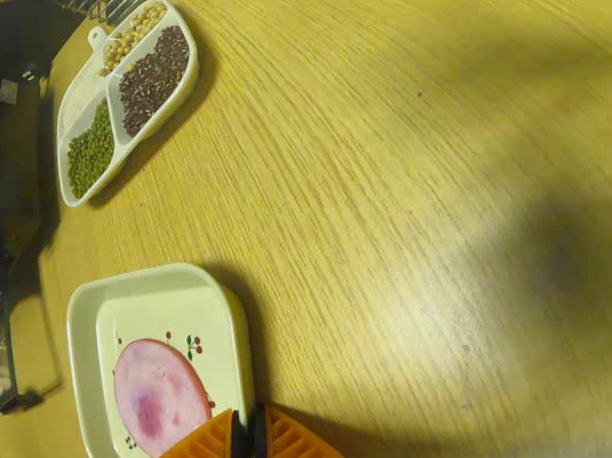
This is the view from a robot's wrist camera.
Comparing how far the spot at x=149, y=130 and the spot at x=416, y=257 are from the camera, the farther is the spot at x=149, y=130.
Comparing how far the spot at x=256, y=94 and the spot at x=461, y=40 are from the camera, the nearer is the spot at x=461, y=40.
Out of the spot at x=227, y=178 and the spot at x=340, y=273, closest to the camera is the spot at x=340, y=273.
